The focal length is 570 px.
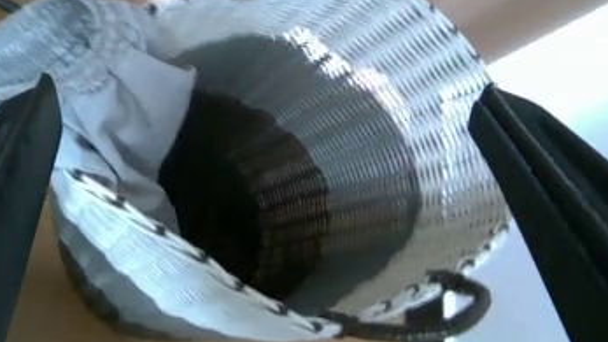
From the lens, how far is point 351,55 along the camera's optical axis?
26.71 inches

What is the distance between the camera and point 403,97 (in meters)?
0.692

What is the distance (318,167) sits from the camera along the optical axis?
0.823 metres

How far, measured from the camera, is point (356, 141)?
763mm

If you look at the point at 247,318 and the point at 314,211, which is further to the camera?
the point at 314,211

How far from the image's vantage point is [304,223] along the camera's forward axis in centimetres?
85.3

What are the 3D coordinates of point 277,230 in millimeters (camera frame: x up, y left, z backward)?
(-91, 43, -892)

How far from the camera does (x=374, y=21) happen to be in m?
0.623

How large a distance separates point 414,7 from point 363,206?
283 mm

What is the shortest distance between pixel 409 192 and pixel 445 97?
0.432 ft

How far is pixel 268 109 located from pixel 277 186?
0.143 m

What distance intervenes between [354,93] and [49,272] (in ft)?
1.500

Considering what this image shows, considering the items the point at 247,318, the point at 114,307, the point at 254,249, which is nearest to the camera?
the point at 247,318

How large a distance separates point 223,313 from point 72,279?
353 millimetres

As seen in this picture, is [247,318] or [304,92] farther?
[304,92]

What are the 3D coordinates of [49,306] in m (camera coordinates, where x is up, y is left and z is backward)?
(-0.175, 0.328, -0.710)

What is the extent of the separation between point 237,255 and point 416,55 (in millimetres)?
433

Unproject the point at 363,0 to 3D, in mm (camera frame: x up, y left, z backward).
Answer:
(181, -62, -605)

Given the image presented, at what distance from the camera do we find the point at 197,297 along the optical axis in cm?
42.8

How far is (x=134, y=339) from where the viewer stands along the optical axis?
763mm

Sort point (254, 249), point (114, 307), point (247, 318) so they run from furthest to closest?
point (254, 249)
point (114, 307)
point (247, 318)

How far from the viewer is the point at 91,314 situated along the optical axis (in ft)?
2.431
